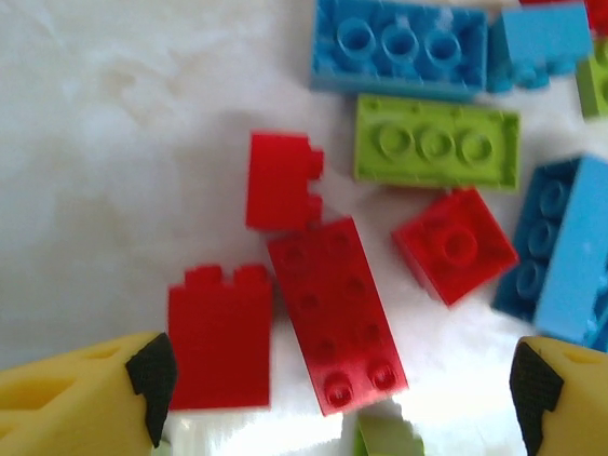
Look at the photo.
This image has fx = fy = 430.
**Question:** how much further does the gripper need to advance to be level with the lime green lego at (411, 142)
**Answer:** 3.3 inches.

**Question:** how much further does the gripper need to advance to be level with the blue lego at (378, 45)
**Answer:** 3.7 inches.

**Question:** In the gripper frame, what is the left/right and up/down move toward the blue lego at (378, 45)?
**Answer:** Right by 0.5 inches / up by 2.1 inches.

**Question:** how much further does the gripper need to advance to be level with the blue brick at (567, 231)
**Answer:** 2.2 inches.

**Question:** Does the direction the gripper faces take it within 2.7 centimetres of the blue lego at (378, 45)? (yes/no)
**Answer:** No.

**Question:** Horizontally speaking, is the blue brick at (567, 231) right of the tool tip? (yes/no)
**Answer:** Yes.

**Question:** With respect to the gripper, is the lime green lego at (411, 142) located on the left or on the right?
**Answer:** Right.

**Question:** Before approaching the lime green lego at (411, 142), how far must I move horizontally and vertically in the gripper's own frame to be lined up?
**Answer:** Right by 1.0 inches / up by 0.8 inches.

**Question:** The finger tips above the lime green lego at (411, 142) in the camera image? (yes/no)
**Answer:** No.

